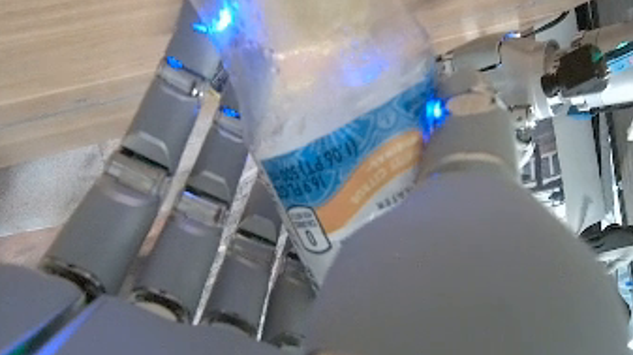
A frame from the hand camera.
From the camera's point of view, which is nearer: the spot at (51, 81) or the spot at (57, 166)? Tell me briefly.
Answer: Closer: the spot at (51, 81)
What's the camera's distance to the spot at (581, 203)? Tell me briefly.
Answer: Depth: 78.9 inches.
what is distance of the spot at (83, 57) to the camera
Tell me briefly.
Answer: It's roughly 12.2 inches from the lens.
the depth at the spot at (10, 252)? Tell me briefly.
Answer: Somewhere near 24.9 inches.
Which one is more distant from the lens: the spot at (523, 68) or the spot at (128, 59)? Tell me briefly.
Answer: The spot at (523, 68) is the farther one.
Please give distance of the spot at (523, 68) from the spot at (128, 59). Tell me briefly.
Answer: Somewhere around 13.9 inches.
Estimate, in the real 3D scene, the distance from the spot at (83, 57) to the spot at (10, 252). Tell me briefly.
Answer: I get 19.2 inches.
